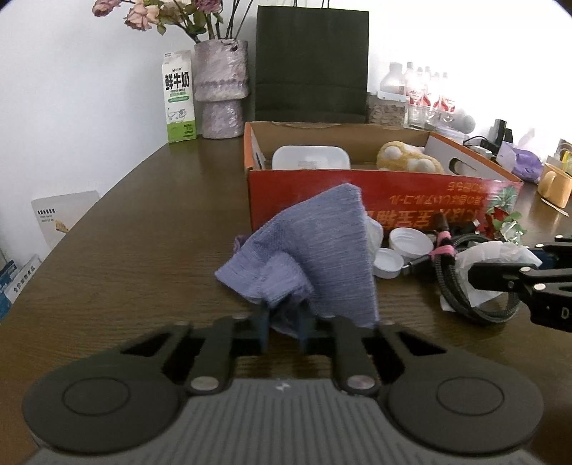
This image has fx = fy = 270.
Please tell me the depth of the dark paper bag at <311, 64> as seen from the camera.
Answer: The depth is 49.4 centimetres.
Please tell me the depth of the purple knitted cloth at <322, 250> as seen from the camera.
Answer: Around 14.9 centimetres.
Check which of the flower vase at <222, 89> and the red cardboard box at <381, 195> is farther from the camera.
Answer: The flower vase, it's more distant.
Kindly provide the distance between the white container at <311, 157> and the red cardboard box at <381, 195>.
Answer: 6.6 centimetres or so.
Need depth of the white container at <311, 157> from the camera.
Answer: Its depth is about 21.2 centimetres.
How far back from the lens is the milk carton at <179, 97>?
Answer: 53.3 centimetres from the camera.
Estimate the distance between the camera and pixel <433, 192>.
Answer: I'd say 21.4 centimetres.
